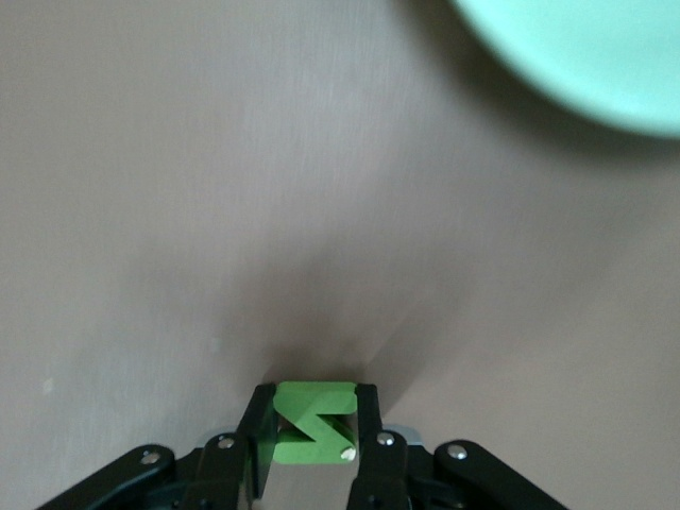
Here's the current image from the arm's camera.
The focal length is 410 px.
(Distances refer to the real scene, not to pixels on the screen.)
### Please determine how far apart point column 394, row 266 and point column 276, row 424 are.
Around 7.5 cm.

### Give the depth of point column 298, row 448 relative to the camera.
About 14.9 cm from the camera.

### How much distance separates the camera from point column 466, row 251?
I'd say 15.7 cm.

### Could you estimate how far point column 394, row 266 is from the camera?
15.6 cm from the camera.

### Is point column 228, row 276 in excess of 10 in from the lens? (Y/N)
N

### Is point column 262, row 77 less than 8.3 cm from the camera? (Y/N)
N

